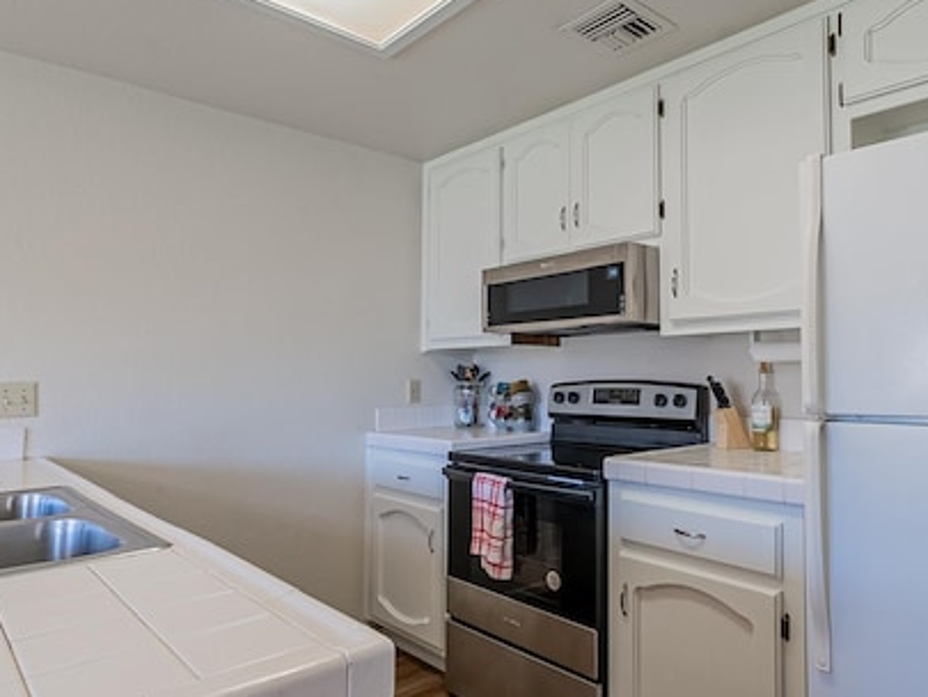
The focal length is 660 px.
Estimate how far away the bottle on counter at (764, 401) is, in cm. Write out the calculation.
Edge pixels: (764, 362), (764, 451)
Actual size ≈ 27.5 cm
Size in the image = 451 - 362 = 89 px
Distance from the camera = focal length * actual size / size in the image = 660 * 27.5 / 89 = 203.9 cm
